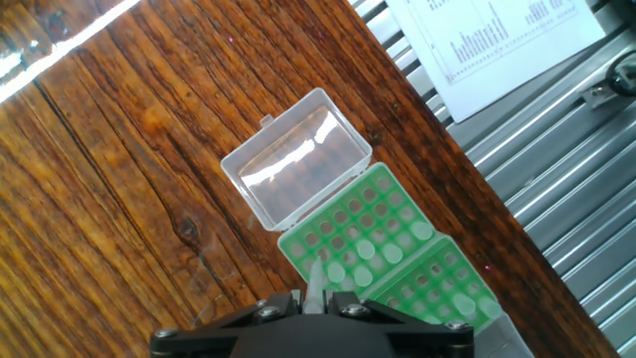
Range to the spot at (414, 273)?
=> 16 in
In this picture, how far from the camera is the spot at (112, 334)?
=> 21 in
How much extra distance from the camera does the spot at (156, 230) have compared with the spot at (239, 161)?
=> 3 in
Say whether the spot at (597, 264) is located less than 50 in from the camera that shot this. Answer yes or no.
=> Yes
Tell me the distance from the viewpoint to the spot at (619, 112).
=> 22 in
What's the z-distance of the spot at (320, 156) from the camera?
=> 18 in
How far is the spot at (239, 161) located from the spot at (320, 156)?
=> 3 in
